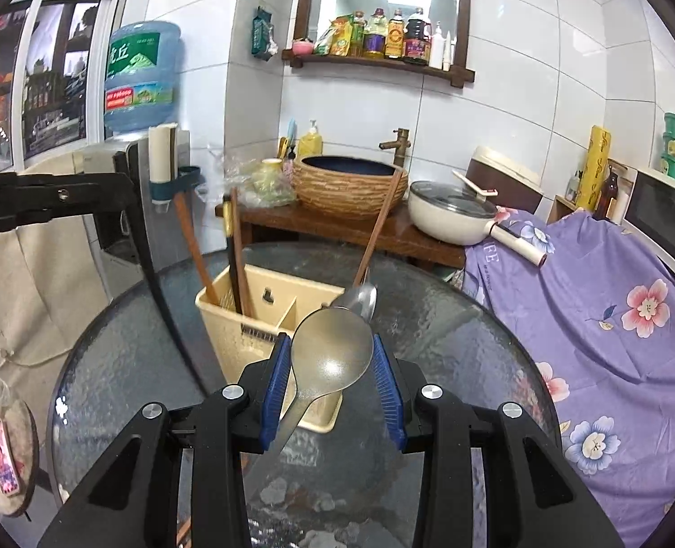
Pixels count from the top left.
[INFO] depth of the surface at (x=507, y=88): 76.3 centimeters.
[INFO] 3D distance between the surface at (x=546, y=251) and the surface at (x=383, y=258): 46.0 centimeters.
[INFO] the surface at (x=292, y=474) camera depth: 23.0 centimeters.
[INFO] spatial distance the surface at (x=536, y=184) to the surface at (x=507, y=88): 41.9 centimeters.
